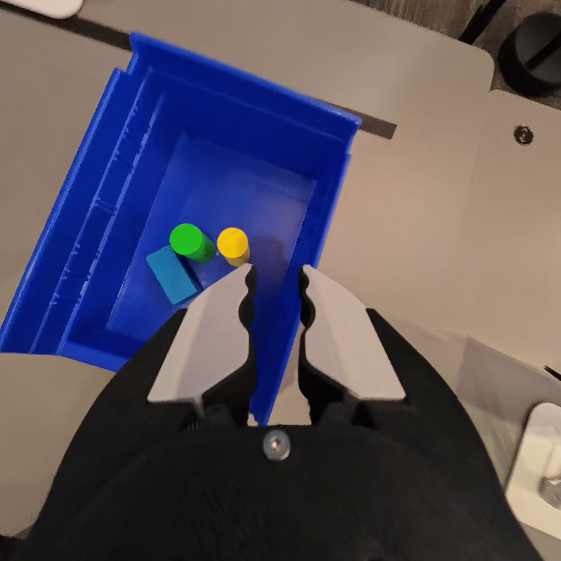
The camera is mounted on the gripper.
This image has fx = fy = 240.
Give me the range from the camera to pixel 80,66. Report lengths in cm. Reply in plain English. It's about 29.5 centimeters away.
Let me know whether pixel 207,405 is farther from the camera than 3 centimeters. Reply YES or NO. YES
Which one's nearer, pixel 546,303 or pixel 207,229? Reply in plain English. The nearer one is pixel 207,229.
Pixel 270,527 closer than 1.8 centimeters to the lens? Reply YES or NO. NO
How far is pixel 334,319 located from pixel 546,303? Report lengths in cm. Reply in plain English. Best guess: 47.0 centimeters.
